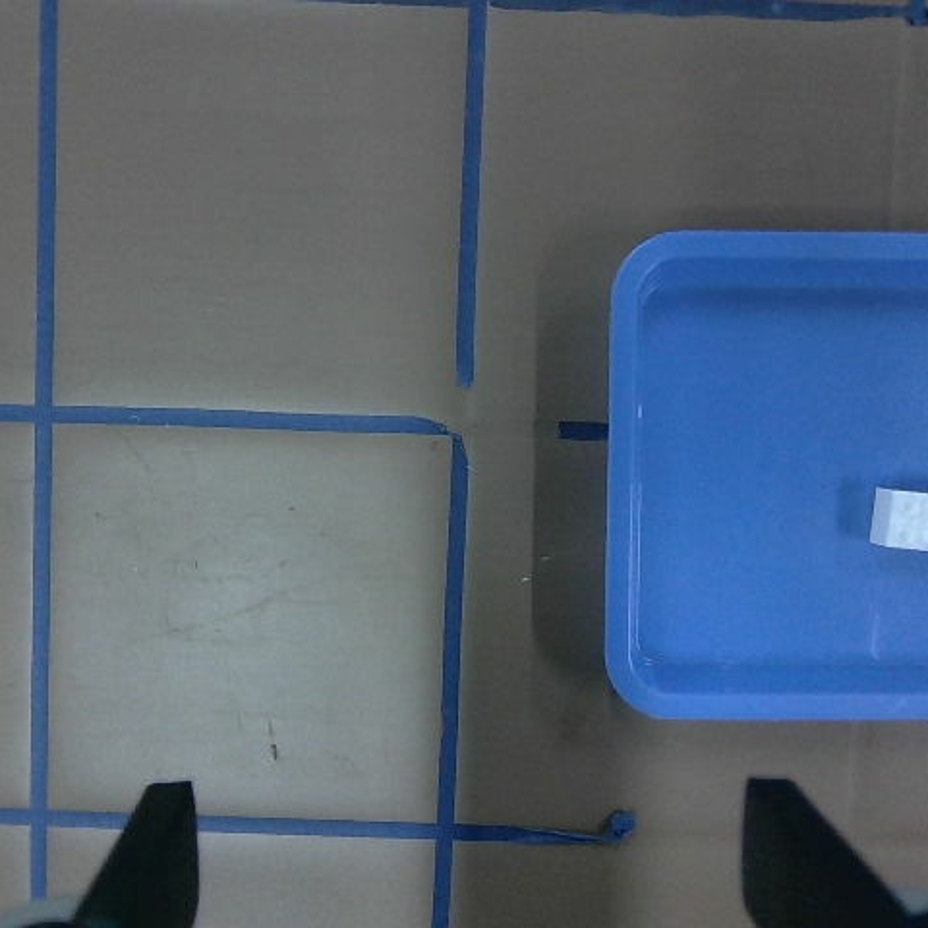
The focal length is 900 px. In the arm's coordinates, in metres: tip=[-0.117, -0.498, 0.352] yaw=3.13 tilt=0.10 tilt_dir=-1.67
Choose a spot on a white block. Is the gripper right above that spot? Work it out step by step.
White block: pixel (909, 521)
Going straight down, the gripper lands at: (427, 555)
Error right in the image ≈ 0.269 m
Error up in the image ≈ 0.014 m
Image right, in the arm's axes = (cos(yaw), sin(yaw)) = (cos(3.13), sin(3.13)) = (-1.000, 0.012)
Image up, in the arm's axes = (-sin(yaw), cos(yaw)) = (-0.012, -1.000)
Move = error right · image right + error up · image up = 0.269 · (-1.000, 0.012) + 0.014 · (-0.012, -1.000) = (-0.269, -0.011) m
New position = tip + move = (-0.117, -0.498) + (-0.269, -0.011) = (-0.386, -0.509) m
Length of the move = √((-0.269)² + (-0.011)²) = 0.269 m
Lined up (within 0.02 m)? 0.269 ≥ 0.02, so no
